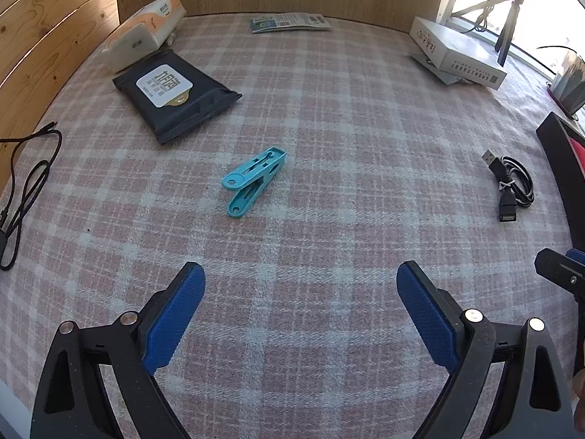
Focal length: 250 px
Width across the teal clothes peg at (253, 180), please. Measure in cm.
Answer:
2.3 centimetres
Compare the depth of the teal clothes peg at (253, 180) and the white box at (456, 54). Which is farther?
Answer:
the white box
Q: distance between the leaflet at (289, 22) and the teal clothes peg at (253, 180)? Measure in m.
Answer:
0.246 metres
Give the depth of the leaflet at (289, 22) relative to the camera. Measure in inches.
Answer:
11.0 inches
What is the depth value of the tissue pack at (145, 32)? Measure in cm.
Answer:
20.0 centimetres
